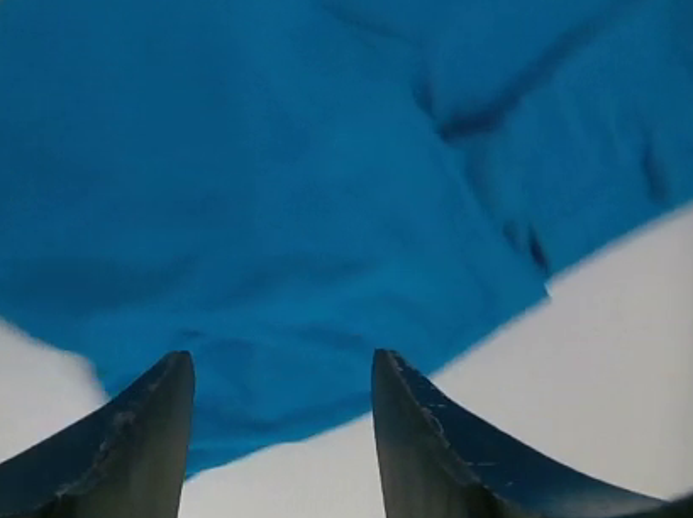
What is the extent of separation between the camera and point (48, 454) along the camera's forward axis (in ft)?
0.277

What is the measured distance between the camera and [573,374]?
14.58 inches

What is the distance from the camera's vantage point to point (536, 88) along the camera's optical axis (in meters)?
0.326

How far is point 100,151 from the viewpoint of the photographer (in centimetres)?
25.8

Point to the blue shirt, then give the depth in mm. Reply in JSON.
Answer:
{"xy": [248, 165], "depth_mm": 282}

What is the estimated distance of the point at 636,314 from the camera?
0.378 meters

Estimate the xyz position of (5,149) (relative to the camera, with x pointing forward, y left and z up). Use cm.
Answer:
(24.4, 13.0, 4.2)

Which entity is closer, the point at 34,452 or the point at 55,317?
the point at 34,452

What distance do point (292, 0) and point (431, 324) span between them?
161 millimetres

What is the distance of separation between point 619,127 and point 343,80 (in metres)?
0.150

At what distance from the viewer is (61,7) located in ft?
0.799

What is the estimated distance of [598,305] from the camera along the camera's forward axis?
0.367 m

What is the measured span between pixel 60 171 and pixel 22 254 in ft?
0.120

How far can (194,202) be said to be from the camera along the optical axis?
0.276m

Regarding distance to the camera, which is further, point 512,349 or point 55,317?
point 512,349

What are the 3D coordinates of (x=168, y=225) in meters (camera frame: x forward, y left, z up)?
(0.274, 0.075, 0.014)

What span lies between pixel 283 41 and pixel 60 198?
0.112m

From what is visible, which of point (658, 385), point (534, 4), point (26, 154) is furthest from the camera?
point (658, 385)
